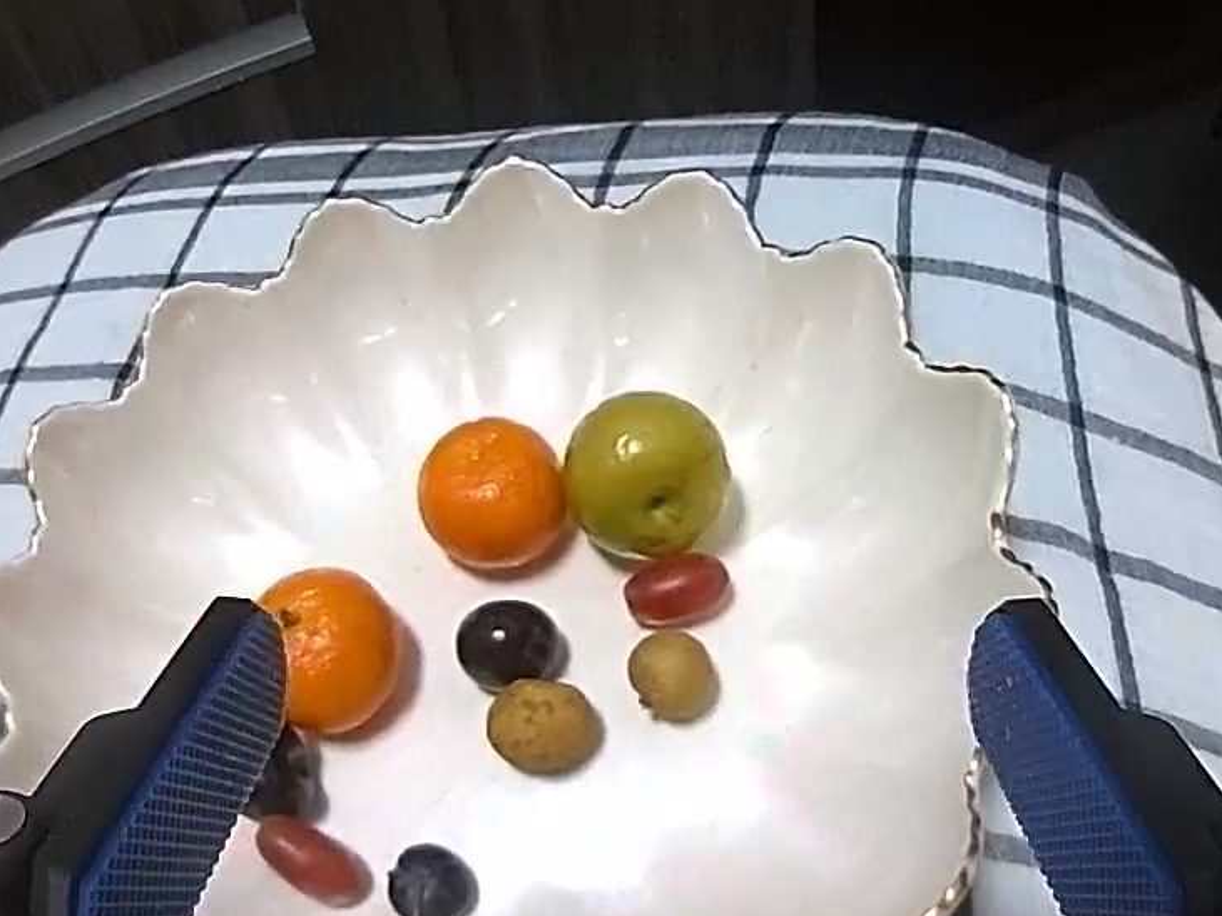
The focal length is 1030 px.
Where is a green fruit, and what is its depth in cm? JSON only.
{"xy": [642, 473], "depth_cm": 27.5}
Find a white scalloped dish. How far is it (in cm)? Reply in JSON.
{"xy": [779, 908], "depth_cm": 20.9}
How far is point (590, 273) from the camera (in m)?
0.335
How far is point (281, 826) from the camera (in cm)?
23.1
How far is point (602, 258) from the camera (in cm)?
33.4
